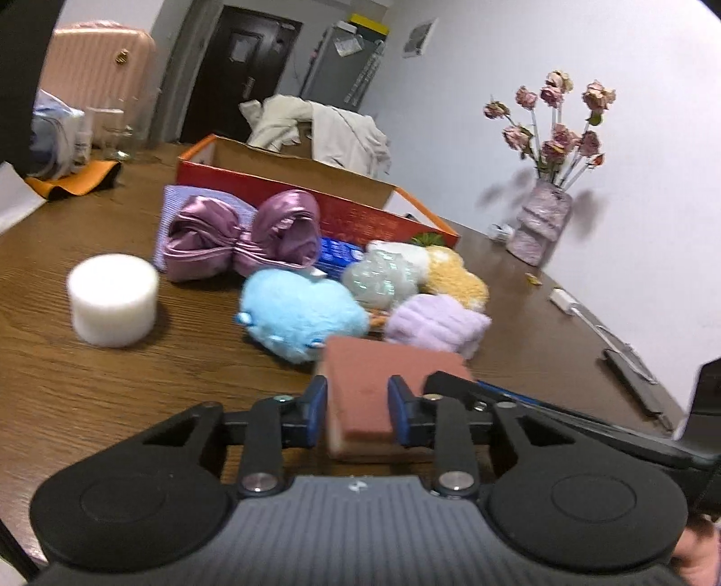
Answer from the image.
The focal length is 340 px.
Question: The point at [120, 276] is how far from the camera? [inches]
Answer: 6.1 in

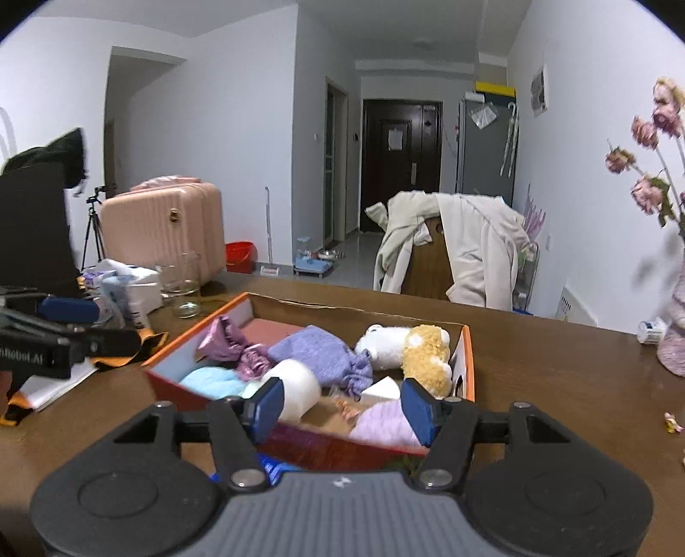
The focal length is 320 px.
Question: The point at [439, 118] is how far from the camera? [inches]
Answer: 149.1 in

